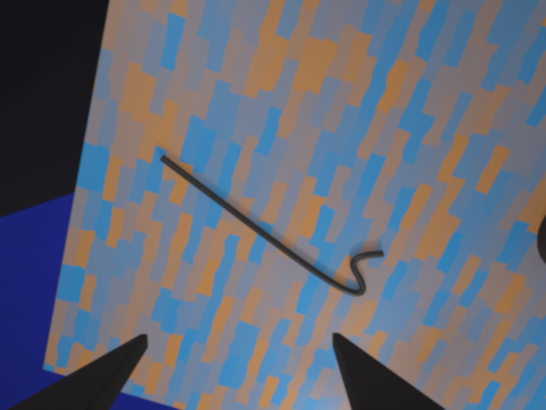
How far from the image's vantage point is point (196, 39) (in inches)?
11.04

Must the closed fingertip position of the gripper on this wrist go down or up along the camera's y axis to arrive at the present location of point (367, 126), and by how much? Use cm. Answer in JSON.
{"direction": "up", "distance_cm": 13.0}

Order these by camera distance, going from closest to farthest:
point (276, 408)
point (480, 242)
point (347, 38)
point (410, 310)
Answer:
point (347, 38) < point (480, 242) < point (410, 310) < point (276, 408)

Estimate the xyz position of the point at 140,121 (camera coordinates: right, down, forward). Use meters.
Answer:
(-0.124, -0.077, 0.299)

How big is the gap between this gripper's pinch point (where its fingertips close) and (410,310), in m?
0.263

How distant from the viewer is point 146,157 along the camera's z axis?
307 mm

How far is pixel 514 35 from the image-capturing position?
273 mm

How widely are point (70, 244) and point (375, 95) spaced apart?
1.100 feet

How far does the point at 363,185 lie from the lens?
1.012 ft

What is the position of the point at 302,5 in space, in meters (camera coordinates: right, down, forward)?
(0.025, -0.169, 0.272)

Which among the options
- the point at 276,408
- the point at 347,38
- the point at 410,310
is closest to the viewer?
the point at 347,38

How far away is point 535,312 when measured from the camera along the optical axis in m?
0.337

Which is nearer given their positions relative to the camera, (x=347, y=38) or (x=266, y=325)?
(x=347, y=38)

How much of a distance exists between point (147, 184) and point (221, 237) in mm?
90

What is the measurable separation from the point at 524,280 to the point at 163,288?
374 mm

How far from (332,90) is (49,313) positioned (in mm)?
1205

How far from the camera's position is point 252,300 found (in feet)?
1.123

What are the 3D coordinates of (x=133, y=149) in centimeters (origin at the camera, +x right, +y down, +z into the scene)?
(-13.3, -5.3, 30.6)

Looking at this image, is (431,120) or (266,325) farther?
(266,325)

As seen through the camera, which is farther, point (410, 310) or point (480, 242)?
point (410, 310)

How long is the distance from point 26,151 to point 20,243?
0.497 metres

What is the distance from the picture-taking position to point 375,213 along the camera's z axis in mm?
315

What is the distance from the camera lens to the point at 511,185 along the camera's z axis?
30.5 cm

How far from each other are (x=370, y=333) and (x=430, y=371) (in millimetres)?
84

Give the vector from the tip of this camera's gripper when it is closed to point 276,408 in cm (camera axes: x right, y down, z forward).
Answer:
(1.9, 18.1, 23.8)

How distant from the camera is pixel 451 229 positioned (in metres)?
0.317
